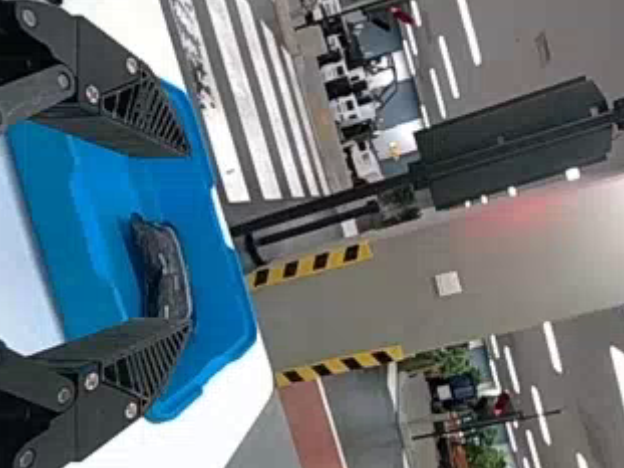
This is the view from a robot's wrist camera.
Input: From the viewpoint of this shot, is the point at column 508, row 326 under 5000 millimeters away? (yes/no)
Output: yes
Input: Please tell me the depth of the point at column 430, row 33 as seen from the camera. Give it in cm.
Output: 854.3 centimeters
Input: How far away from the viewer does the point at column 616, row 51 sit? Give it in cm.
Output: 284.7 centimeters
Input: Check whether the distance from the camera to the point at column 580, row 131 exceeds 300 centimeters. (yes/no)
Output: no
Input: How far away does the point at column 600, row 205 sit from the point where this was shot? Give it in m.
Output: 2.235 meters
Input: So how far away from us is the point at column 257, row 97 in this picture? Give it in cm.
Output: 408.2 centimeters
